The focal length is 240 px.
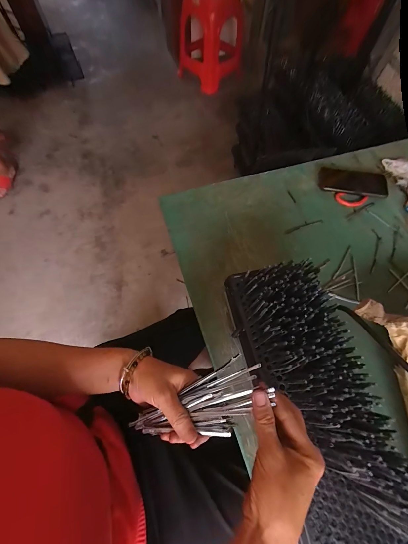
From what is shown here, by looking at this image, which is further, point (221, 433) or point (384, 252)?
point (384, 252)

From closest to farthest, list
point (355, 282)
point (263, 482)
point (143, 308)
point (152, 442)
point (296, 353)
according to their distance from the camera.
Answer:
point (263, 482)
point (296, 353)
point (152, 442)
point (355, 282)
point (143, 308)

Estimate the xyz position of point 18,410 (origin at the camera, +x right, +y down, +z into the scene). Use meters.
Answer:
(-0.185, 0.138, 0.237)

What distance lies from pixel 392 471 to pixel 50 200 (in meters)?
1.679

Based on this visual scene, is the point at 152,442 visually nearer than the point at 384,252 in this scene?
Yes

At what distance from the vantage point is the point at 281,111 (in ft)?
3.892

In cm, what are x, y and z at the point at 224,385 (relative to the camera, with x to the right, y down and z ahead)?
(2.6, 14.0, 29.4)

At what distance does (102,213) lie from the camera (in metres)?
1.292

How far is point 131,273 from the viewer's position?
3.838 feet

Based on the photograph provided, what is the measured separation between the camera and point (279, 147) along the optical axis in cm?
138.6

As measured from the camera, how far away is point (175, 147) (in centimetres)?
144.4

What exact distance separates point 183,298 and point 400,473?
91.1cm

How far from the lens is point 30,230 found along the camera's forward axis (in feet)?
4.307

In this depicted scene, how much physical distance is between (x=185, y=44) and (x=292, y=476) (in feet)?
8.258

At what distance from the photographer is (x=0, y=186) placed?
133.4 centimetres

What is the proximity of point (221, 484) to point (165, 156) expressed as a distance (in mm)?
1541

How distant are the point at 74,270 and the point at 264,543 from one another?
45.71 inches

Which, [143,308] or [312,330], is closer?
[312,330]

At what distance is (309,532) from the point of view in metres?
0.272

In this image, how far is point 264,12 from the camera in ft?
5.655

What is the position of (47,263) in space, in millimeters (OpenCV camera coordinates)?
(-746, -39, 1135)

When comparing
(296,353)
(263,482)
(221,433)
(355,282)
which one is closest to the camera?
(263,482)

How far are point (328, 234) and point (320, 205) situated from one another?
9.0 centimetres
